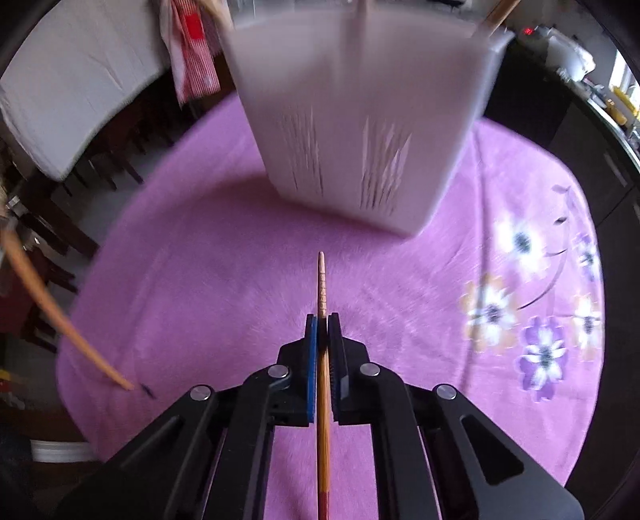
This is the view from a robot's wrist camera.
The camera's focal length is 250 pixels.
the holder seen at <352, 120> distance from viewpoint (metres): 0.12
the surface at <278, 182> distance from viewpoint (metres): 0.20
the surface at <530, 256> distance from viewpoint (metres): 0.17
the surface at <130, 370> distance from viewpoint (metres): 0.16
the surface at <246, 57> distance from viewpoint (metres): 0.10
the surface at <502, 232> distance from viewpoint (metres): 0.19
